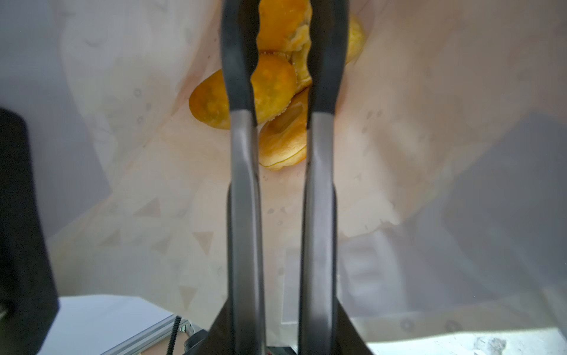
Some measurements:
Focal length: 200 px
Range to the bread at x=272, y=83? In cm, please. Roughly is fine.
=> About 17 cm from the camera.
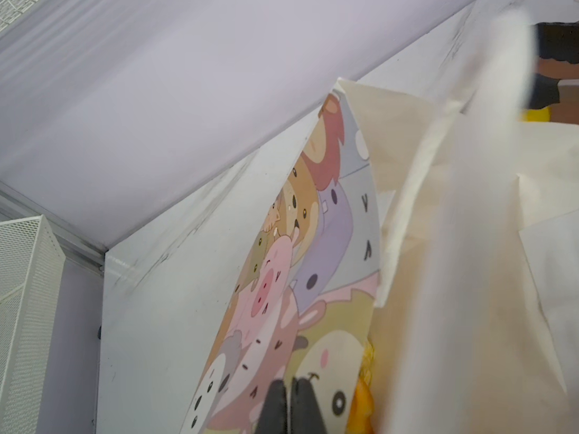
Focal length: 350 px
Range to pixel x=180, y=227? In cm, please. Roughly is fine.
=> About 56 cm from the camera.
